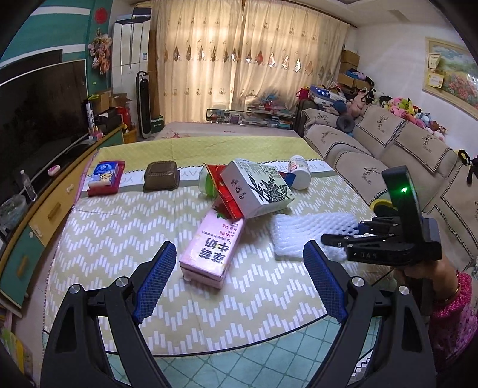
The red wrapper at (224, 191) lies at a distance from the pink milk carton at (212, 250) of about 0.079 metres.
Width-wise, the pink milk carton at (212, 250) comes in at 0.049 metres.
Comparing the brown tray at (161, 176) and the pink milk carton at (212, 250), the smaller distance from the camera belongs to the pink milk carton.
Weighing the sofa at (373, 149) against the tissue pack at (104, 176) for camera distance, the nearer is the tissue pack.
